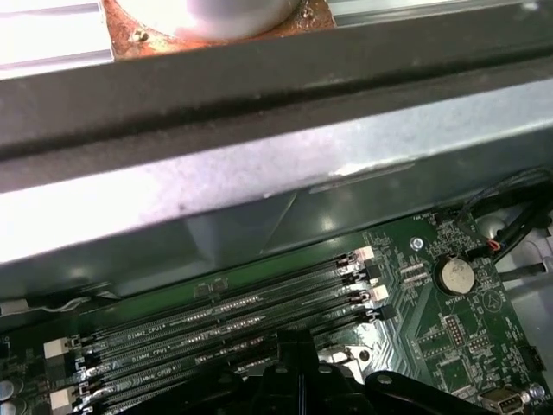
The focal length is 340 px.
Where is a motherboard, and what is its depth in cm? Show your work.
Location: (390, 296)
Edge pixels: (66, 313), (515, 313)
Apparent size = 515 - 66 = 449 px
True size ≈ 24.1 cm
Distance from the camera = focal length × true size / apparent size = 340 × 24.1 / 449 = 18.2 cm
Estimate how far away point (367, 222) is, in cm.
18.7
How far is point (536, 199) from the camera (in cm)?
22.9
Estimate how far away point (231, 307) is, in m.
0.173
